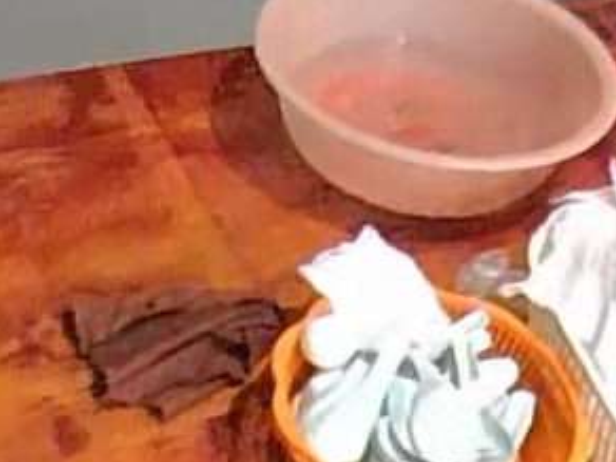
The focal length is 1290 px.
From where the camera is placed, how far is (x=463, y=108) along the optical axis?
4.313 feet

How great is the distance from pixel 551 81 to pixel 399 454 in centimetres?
53.2

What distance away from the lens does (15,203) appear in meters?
1.13

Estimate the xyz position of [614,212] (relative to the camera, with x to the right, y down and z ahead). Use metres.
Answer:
(0.240, -0.015, 1.036)

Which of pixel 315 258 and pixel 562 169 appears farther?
pixel 562 169

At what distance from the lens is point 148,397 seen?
0.95m

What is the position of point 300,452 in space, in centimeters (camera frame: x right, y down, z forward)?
(-0.5, 15.0, 87.7)

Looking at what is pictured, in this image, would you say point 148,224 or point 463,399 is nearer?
point 463,399

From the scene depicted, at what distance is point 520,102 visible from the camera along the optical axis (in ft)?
4.26

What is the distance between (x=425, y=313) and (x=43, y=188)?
1.277 feet

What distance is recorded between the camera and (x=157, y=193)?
1.17 meters

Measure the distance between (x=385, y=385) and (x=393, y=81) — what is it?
1.607 feet

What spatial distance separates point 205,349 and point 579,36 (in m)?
0.51

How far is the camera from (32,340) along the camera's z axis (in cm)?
99.1

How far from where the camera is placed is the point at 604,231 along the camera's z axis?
1023mm

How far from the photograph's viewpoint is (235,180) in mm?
1193

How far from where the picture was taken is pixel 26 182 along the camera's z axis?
1.15m

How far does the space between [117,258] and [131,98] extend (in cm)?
21.3

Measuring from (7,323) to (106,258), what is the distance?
0.360 feet

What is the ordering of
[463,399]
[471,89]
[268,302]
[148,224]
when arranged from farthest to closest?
1. [471,89]
2. [148,224]
3. [268,302]
4. [463,399]

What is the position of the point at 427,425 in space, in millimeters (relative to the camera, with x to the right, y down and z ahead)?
(82, 134, 901)

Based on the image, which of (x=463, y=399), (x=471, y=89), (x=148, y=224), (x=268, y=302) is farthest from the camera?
(x=471, y=89)

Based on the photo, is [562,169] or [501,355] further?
[562,169]
